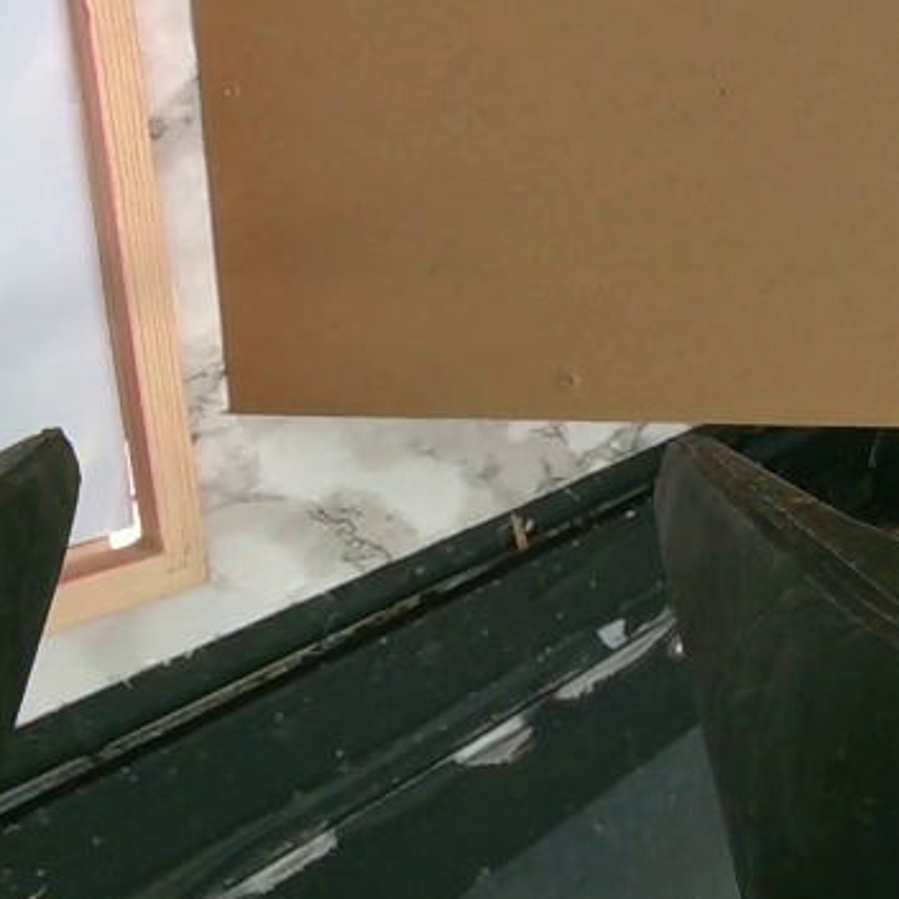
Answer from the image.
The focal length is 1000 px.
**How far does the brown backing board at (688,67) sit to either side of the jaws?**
right: 7.8 cm

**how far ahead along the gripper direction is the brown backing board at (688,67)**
13.8 cm

